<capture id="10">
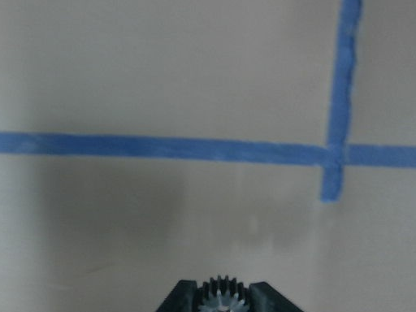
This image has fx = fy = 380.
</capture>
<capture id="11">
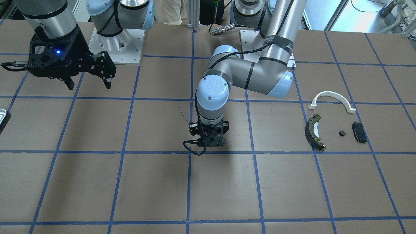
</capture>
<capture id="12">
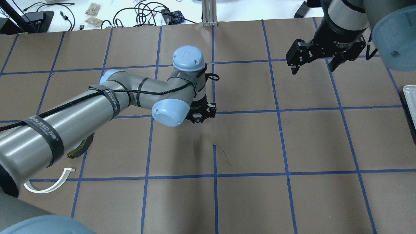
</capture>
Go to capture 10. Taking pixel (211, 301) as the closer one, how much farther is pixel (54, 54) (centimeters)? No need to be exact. 2
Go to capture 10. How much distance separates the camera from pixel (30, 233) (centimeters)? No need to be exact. 18
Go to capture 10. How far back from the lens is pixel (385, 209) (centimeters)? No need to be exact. 18
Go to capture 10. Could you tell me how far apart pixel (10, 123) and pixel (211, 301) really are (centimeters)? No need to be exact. 12
